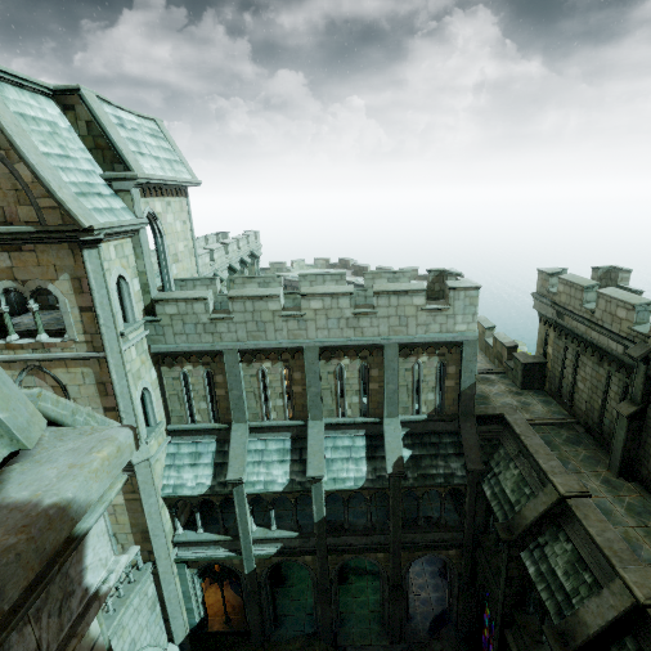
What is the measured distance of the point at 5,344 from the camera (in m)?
14.5

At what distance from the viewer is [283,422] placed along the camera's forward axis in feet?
57.8

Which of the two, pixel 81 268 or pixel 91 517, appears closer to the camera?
pixel 91 517

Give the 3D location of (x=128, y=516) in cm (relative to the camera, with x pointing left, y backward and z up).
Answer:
(747, -1618, -732)

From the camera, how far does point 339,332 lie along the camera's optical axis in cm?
1625

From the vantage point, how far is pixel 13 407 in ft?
5.49

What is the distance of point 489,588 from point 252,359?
12.9m

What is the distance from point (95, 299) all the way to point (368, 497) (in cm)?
1277

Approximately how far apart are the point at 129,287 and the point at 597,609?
1710 centimetres

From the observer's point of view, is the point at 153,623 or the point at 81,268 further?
the point at 153,623

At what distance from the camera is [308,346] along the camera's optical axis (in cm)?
1645

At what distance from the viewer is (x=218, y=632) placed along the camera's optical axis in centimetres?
1954

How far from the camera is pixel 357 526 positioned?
17791 mm

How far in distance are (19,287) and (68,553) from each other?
15.1 meters

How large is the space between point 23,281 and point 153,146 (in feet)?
26.4

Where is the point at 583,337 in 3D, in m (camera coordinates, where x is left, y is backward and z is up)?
(-10.68, -16.28, -0.52)

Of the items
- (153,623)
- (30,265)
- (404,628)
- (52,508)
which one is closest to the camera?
(52,508)

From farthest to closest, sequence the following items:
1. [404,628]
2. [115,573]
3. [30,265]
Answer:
[404,628] → [30,265] → [115,573]

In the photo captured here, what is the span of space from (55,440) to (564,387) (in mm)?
20547

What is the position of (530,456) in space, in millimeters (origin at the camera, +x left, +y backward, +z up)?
(-7622, -14651, -4842)

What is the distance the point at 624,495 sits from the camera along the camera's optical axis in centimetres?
1290

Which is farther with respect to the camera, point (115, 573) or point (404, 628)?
point (404, 628)

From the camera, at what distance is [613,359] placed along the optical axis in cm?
1461
